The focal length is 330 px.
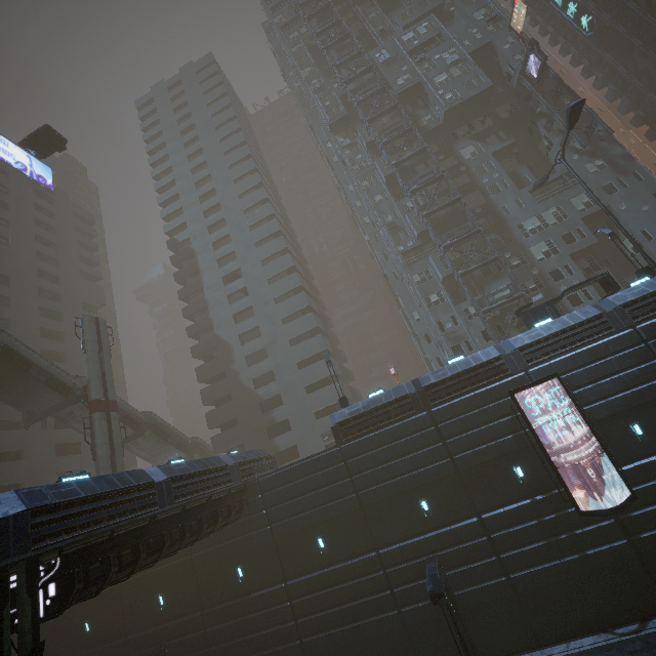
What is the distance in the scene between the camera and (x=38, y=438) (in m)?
33.8

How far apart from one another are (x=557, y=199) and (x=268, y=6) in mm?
59506

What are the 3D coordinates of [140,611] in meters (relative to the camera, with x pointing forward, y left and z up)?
(21.75, 12.40, -18.79)

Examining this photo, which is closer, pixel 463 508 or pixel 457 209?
pixel 463 508

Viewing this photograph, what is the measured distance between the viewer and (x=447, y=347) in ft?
111

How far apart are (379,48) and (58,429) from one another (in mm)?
60985

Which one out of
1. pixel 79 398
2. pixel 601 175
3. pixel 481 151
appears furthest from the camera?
pixel 481 151

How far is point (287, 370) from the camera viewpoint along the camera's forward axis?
38.5 metres

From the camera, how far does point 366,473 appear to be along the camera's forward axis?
19.9 meters

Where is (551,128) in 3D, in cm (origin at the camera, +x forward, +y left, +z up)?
(3722, -2541, 2262)

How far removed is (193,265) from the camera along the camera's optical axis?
153 feet

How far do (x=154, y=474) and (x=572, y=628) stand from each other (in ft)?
69.9

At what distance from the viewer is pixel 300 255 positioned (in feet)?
171

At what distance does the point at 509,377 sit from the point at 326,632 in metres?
17.8

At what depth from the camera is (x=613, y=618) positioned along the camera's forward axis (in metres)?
15.4

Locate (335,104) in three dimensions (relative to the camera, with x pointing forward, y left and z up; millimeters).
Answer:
(45188, -1059, 30855)

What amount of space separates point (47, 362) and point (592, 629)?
3855 centimetres

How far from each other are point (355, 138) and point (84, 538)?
48.4 m

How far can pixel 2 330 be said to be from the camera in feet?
79.7

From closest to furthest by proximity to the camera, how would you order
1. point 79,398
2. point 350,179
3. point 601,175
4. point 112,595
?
point 112,595 < point 79,398 < point 601,175 < point 350,179

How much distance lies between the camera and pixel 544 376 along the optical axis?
18.6 m

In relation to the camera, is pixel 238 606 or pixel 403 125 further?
pixel 403 125

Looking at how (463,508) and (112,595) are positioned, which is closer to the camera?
(463,508)
